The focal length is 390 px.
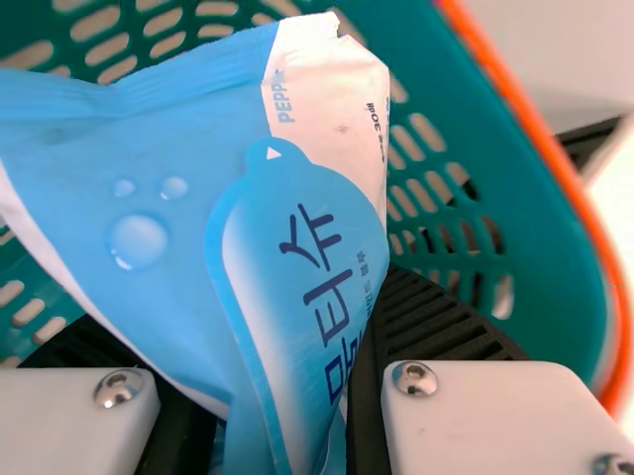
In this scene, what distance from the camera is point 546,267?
187 mm

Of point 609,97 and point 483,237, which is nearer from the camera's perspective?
point 483,237

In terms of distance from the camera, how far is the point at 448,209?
0.22m

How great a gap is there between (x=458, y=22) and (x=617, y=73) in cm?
18.9

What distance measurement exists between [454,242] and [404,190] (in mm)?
43

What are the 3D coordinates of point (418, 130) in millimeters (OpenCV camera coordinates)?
(52, -52, 197)

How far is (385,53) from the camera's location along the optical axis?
17.7 cm

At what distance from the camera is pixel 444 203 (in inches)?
8.58

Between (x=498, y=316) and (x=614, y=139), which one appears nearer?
(x=498, y=316)

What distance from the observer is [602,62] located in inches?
10.31

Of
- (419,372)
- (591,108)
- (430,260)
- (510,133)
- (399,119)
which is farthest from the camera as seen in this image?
(591,108)

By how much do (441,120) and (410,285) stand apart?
107 mm

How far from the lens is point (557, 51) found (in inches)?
10.92

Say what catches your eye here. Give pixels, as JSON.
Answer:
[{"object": "crumpled wet wipes pack", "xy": [179, 198]}]

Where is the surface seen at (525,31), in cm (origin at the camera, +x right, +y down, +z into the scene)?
(15.4, -14.8, 28.2)

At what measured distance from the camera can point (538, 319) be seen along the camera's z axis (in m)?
0.18

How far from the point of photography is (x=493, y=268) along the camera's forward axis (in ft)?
0.70

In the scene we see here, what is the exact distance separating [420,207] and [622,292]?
10.7 cm
